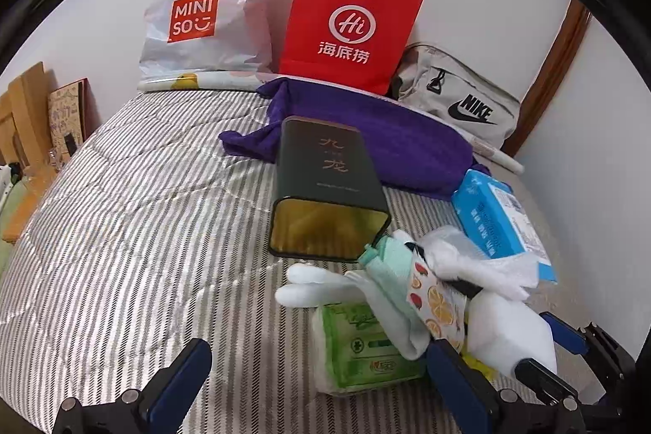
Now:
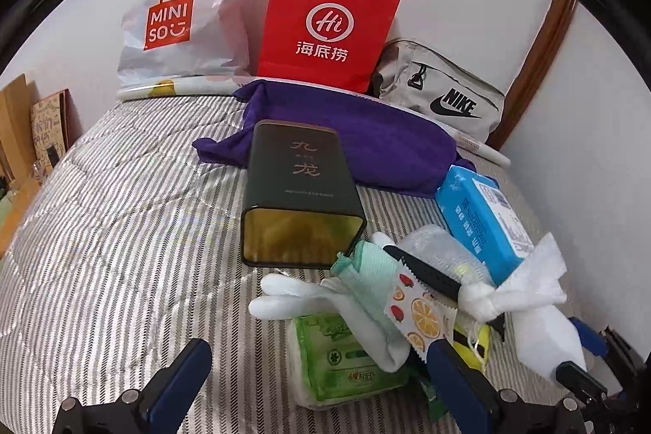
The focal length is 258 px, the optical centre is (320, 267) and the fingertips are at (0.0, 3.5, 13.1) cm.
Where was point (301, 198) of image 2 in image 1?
[332, 191]
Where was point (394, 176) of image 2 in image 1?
[411, 178]
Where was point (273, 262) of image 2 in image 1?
[298, 253]
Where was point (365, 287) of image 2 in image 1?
[390, 277]
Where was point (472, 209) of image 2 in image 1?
[488, 213]
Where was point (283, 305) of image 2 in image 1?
[310, 293]
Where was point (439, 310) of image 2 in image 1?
[451, 299]
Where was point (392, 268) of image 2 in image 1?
[411, 259]
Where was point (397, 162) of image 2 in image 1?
[413, 164]
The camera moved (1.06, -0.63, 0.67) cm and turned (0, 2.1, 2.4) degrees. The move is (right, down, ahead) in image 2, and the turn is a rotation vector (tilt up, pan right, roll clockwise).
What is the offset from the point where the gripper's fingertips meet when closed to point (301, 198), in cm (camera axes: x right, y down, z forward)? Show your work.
Same point in image 1: (332, 191)
Lens distortion: small
Without the rotation = (332, 191) rotated by (0, -2.1, -2.4) degrees = (319, 191)
Parallax in x = 319 - 301 = 18 px
Pixels from centre = 319 - 320 = -1 px
Depth = (focal length · move right - pixels from centre · move ahead) / parallax = (258 · 1.06 - (-1) · 0.67) / 18 = (273.48 - (-0.67)) / 18 = 274.15 / 18 = 15.2 cm
Right of the camera = (x - centre x) · depth / focal length = (301 - 320) · 15.2 / 258 = -1.1 cm
Down from the camera = (y - centre y) · depth / focal length = (198 - 267) · 15.2 / 258 = -4.1 cm
Offset = (right, down, depth) - fingertips = (-1.1, -4.1, 15.2) - (0.0, 3.5, 13.1) = (-1.1, -7.6, 2.1) cm
Between the fingers? no
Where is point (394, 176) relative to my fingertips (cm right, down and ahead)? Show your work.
Same point in image 1: (411, 178)
Lens distortion: small
Without the rotation = (411, 178) rotated by (0, -2.1, -2.4) degrees = (397, 176)
Parallax in x = 397 - 394 = 3 px, too small to triangulate
Estimated depth ≈ 27.0 cm
Right of the camera ≈ 8.4 cm
Down from the camera ≈ -10.3 cm
Offset = (right, down, depth) - fingertips = (8.4, -10.3, 27.0) - (0.0, 3.5, 13.1) = (8.4, -13.8, 13.9) cm
Between the fingers? no
